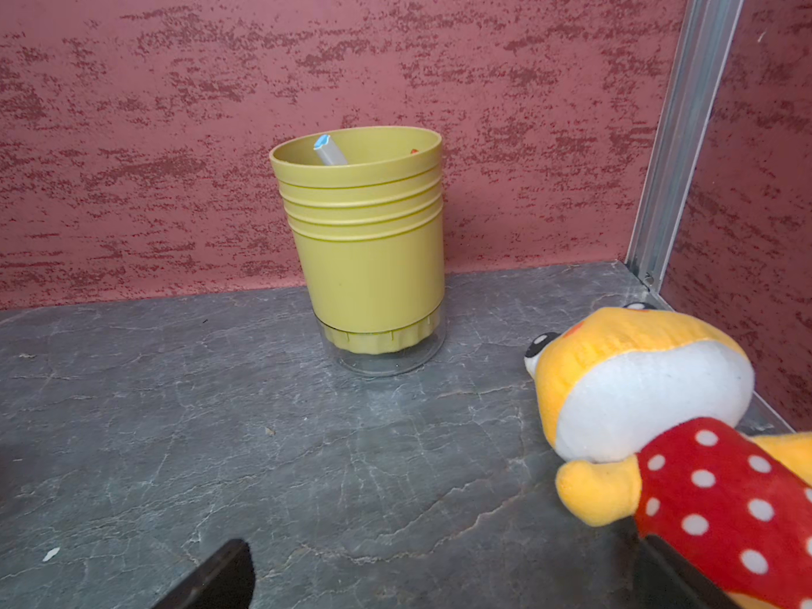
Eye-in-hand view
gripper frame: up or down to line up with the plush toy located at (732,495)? down
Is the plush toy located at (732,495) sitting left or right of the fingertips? right
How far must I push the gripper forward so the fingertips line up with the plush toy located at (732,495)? 5.3 cm
